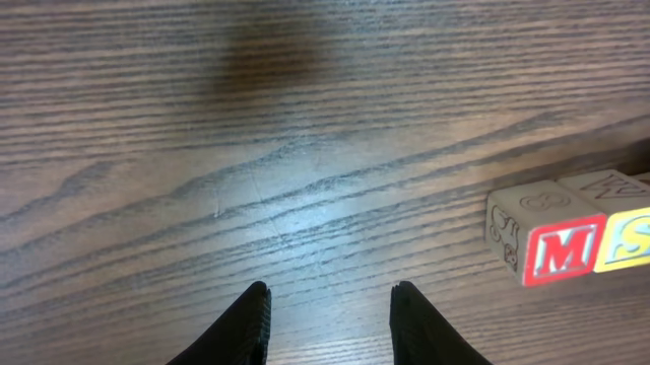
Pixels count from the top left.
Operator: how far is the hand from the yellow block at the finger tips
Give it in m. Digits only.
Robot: 0.127
